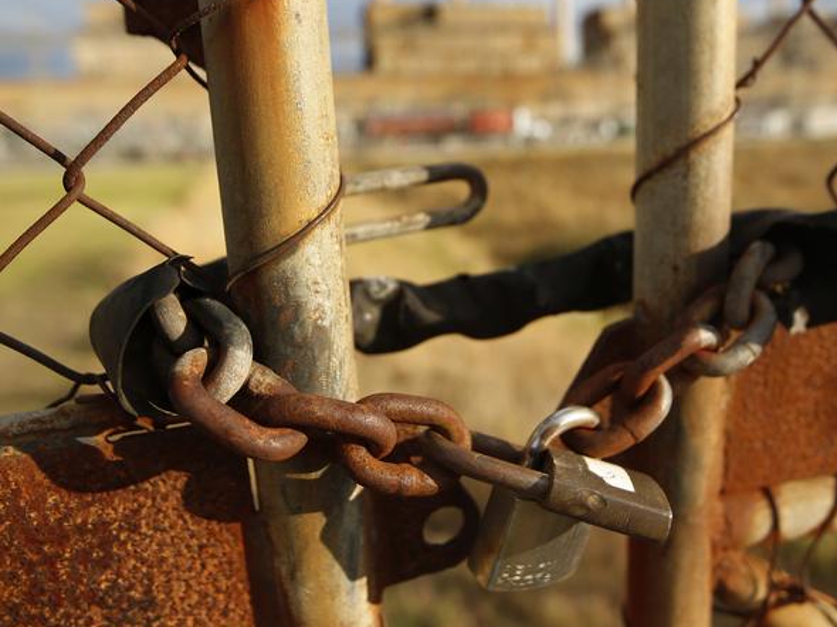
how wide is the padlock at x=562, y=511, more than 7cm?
no
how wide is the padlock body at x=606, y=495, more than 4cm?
no
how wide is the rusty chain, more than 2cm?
yes
